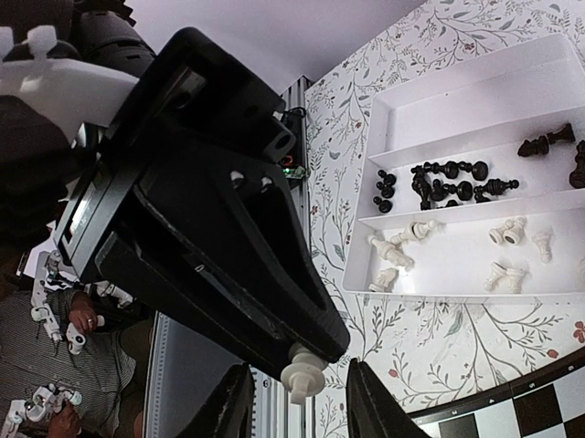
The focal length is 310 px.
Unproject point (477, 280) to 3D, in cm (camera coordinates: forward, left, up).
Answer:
(23.7, -16.1, -5.6)

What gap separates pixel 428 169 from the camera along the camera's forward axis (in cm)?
31.4

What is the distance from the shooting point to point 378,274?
0.313 m

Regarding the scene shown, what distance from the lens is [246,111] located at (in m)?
0.110

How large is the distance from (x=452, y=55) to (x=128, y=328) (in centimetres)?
113.5

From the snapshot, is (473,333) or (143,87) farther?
(473,333)

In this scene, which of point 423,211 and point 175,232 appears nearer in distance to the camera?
point 175,232

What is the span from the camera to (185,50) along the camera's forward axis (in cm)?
7.9

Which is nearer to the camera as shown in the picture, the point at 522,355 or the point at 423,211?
the point at 522,355

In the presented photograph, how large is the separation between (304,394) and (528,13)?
0.488 meters

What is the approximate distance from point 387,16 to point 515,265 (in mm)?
541

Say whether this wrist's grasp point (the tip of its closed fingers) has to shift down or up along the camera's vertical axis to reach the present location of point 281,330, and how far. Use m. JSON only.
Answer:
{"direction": "up", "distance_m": 0.017}

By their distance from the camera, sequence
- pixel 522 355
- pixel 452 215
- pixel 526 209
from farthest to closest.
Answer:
pixel 452 215 → pixel 526 209 → pixel 522 355

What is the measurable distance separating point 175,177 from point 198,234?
1.6 centimetres

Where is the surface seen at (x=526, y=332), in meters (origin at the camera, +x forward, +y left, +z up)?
(0.187, -0.184, -0.091)

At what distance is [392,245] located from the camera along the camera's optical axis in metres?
0.309

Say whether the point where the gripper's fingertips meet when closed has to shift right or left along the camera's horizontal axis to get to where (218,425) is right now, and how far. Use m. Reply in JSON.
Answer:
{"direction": "left", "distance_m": 0.019}

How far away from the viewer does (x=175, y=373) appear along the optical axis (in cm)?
56.2

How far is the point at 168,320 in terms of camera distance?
26.99 inches

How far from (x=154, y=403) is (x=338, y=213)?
608 millimetres

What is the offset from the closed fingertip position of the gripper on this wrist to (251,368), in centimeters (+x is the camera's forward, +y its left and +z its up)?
(30.9, 6.1, -16.1)

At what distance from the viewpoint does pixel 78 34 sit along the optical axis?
0.113 meters

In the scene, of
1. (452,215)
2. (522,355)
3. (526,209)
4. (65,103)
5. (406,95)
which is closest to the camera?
(65,103)

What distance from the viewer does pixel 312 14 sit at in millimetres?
536

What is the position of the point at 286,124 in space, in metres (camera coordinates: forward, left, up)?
(0.587, 0.014, 0.179)

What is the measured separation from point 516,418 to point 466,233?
170 millimetres

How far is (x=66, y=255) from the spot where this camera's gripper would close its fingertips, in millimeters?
97
